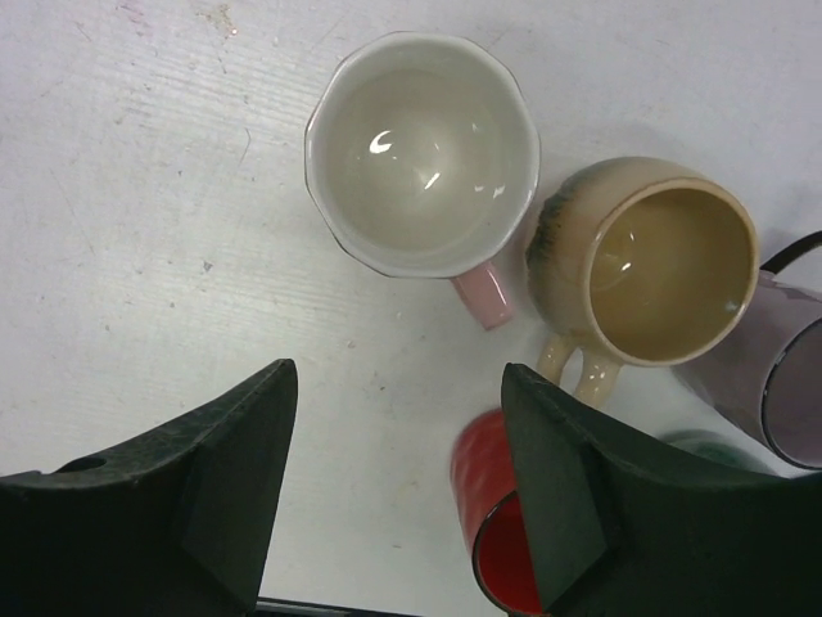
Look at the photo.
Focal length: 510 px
**Question:** Would swinging the camera right bring the beige cup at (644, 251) closer to the middle of the image?
**Answer:** Yes

**Question:** In a coordinate system for this image where y increases upward, would the beige cup get a higher y value than the red mug?
**Answer:** Yes

**Question:** Switching this landscape shot to portrait by rotating it 90 degrees to the right, is the red mug above or below the beige cup?
**Answer:** Above

